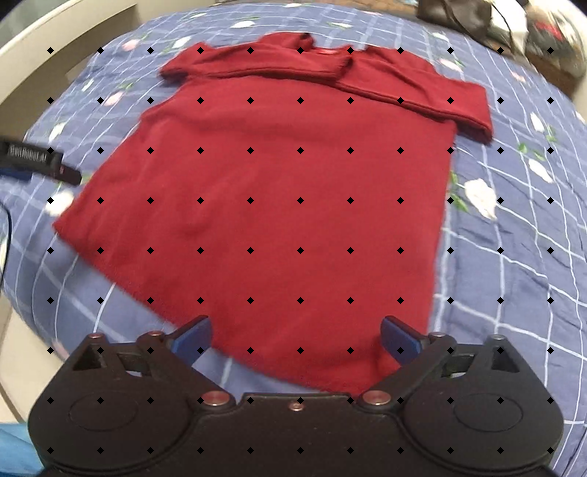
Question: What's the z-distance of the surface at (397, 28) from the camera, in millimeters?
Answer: 467

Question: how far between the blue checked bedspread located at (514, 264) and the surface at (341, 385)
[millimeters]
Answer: 196

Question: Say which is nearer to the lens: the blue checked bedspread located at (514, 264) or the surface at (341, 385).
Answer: surface at (341, 385)

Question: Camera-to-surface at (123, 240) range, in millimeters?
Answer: 222

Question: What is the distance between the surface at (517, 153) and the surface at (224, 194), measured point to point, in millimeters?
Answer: 383

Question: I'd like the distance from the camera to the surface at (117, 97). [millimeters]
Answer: 384

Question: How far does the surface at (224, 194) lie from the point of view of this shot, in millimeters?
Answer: 235

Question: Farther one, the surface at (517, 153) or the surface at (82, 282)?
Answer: surface at (517, 153)

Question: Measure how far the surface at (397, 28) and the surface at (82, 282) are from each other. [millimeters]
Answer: 783

